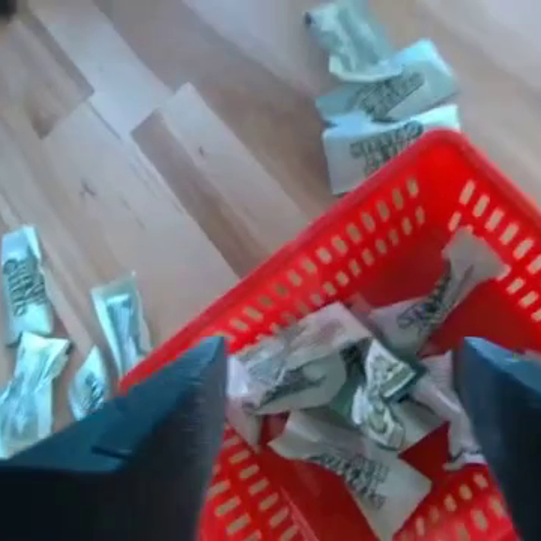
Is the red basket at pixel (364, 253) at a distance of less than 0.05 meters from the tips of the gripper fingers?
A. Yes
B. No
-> B
